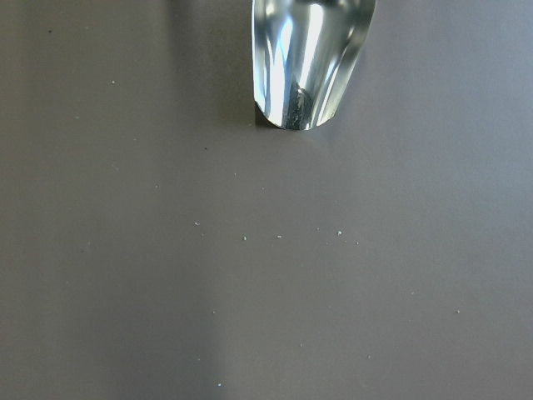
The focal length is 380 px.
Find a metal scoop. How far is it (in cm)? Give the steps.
Location: (308, 41)
Edges: (253, 65), (354, 65)
Size in pixels = 354 - 253 = 101 px
Physical size: about 8.3 cm
Depth = focal length * physical size / size in pixels = 380 * 8.3 / 101 = 31.2 cm
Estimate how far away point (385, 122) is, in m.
0.338
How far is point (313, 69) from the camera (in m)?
0.317
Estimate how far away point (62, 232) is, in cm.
31.9
